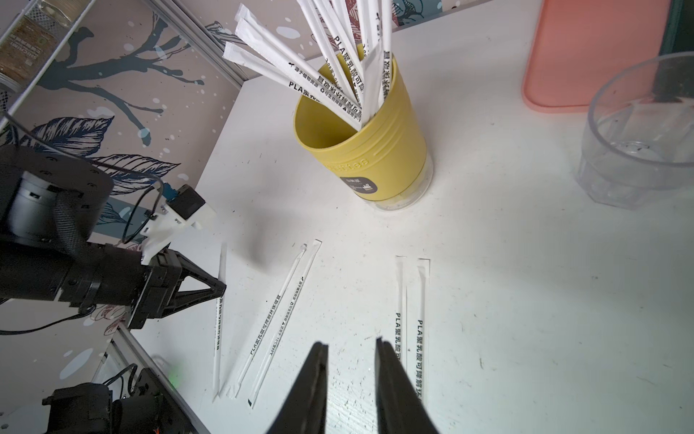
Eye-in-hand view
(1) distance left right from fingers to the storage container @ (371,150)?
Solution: Estimate: 1.9cm to the right.
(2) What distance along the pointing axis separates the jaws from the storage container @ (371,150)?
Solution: I'd say 16.0cm.
